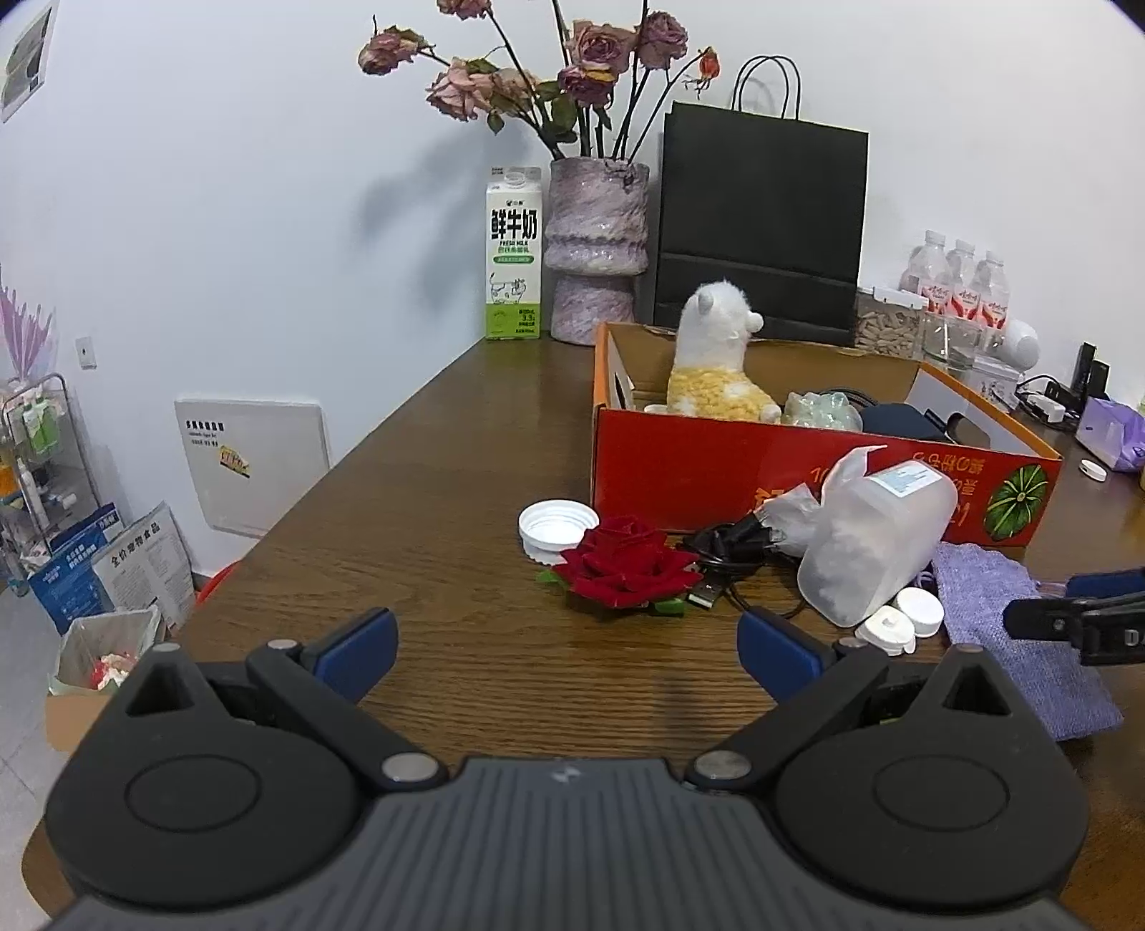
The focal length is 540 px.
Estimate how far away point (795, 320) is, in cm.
61.2
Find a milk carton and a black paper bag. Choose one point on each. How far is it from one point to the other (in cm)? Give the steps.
Milk carton: at (512, 262), depth ≈ 65.0 cm
Black paper bag: at (759, 223), depth ≈ 57.0 cm
Difference in the image plane ≈ 30.7 cm
Depth difference = 65.0 - 57.0 = 8.0 cm
Total distance = √(difference in the image plane² + depth difference²) = √(30.7² + 8.0²) = 31.7 cm
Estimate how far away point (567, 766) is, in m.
0.060
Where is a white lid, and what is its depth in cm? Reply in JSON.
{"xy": [559, 527], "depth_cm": 26.9}
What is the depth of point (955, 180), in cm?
55.9
